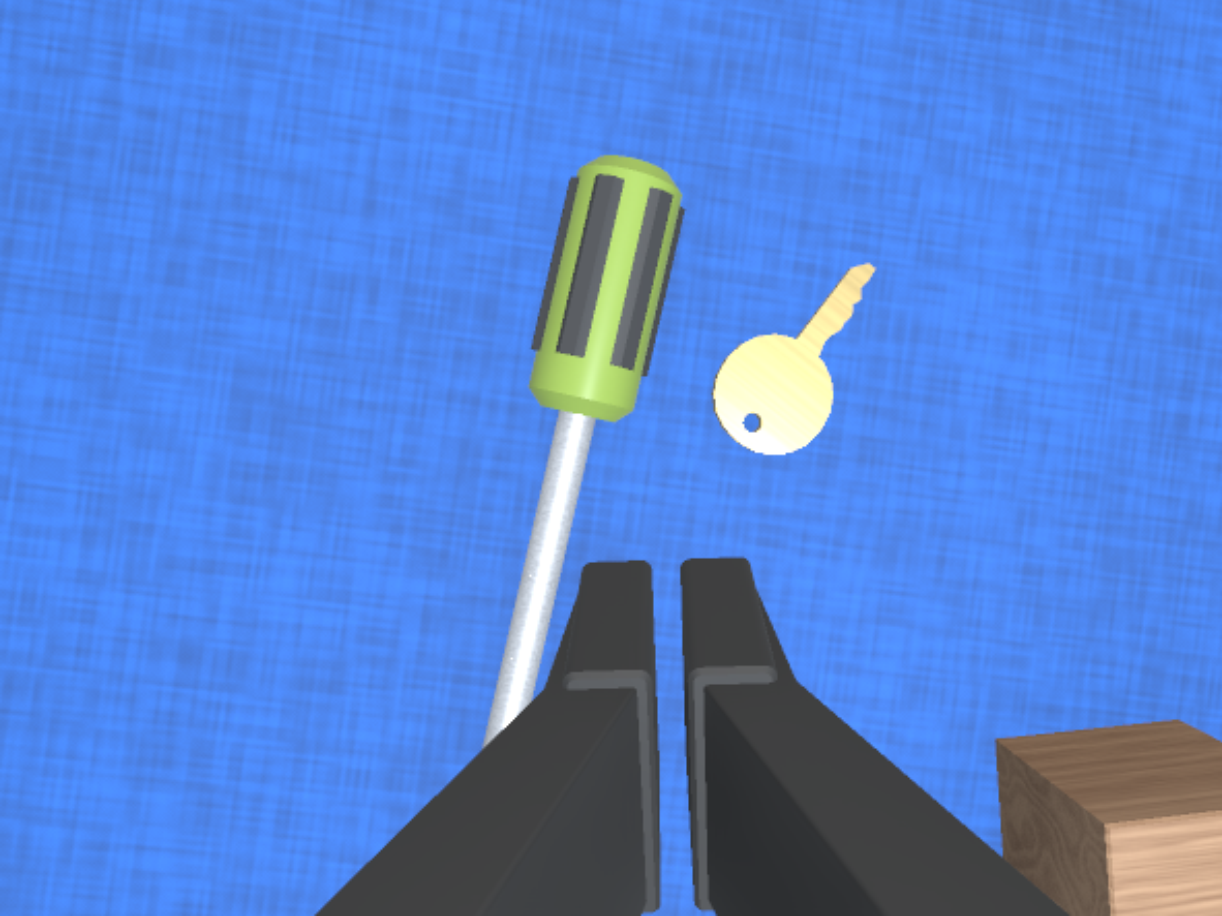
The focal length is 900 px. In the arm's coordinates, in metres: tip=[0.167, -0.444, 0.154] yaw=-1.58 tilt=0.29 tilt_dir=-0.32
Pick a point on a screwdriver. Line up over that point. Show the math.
Screwdriver: at (588, 369)
Spot straight below the gripper: (632, 559)
Offset right in the image ≈ -0.007 m
Offset up in the image ≈ 0.038 m
Image right, in the arm's axes = (cos(yaw), sin(yaw)) = (cos(-1.58), sin(-1.58)) = (-0.009, -1.000)
Image up, in the arm's axes = (-sin(yaw), cos(yaw)) = (1.000, -0.009)
Move = offset right * image right + offset up * image up = -0.007 * (-0.009, -1.000) + 0.038 * (1.000, -0.009) = (0.038, 0.007) m
Target = tip + move = (0.167, -0.444) + (0.038, 0.007) = (0.205, -0.437) m
Distance to move = sqrt(0.038^2 + 0.007^2) = 0.039 m
Lined up to begin with (within 0.02 m)? 0.039 >= 0.02, so no
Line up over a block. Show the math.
Block: at (1158, 823)
Spot straight below the gripper: (632, 559)
Offset right in the image ≈ 0.083 m
Offset up in the image ≈ -0.042 m
Image right, in the arm's axes = (cos(yaw), sin(yaw)) = (cos(-1.58), sin(-1.58)) = (-0.009, -1.000)
Image up, in the arm's axes = (-sin(yaw), cos(yaw)) = (1.000, -0.009)
Move = offset right * image right + offset up * image up = 0.083 * (-0.009, -1.000) + (-0.042) * (1.000, -0.009) = (-0.043, -0.083) m
Target = tip + move = (0.167, -0.444) + (-0.043, -0.083) = (0.124, -0.527) m
Distance to move = sqrt((-0.043)^2 + (-0.083)^2) = 0.093 m
Lined up to begin with (within 0.02 m)? 0.093 >= 0.02, so no
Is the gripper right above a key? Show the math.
Key: at (784, 377)
Spot straight below the gripper: (632, 559)
Offset right in the image ≈ 0.032 m
Offset up in the image ≈ 0.035 m
Image right, in the arm's axes = (cos(yaw), sin(yaw)) = (cos(-1.58), sin(-1.58)) = (-0.009, -1.000)
Image up, in the arm's axes = (-sin(yaw), cos(yaw)) = (1.000, -0.009)
Move = offset right * image right + offset up * image up = 0.032 * (-0.009, -1.000) + 0.035 * (1.000, -0.009) = (0.035, -0.032) m
Target = tip + move = (0.167, -0.444) + (0.035, -0.032) = (0.202, -0.476) m
Distance to move = sqrt(0.035^2 + (-0.032)^2) = 0.047 m
Lined up (within 0.02 m)? 0.047 >= 0.02, so no
